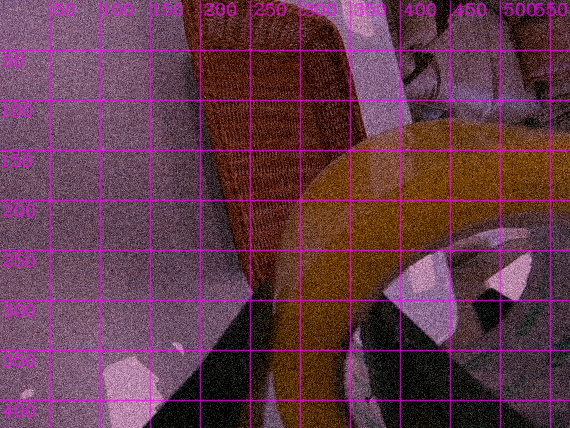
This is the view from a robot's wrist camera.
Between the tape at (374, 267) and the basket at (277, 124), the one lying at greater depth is the basket.
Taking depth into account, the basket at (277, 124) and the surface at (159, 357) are 0.307 m apart.
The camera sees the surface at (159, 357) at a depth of 0.329 m.
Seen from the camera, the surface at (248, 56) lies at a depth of 0.463 m.
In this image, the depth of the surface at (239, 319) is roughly 0.081 m.
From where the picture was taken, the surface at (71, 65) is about 0.337 m away.
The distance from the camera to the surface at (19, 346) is 0.270 m.
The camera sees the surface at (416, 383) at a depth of 0.070 m.
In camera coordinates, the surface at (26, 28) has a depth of 0.319 m.
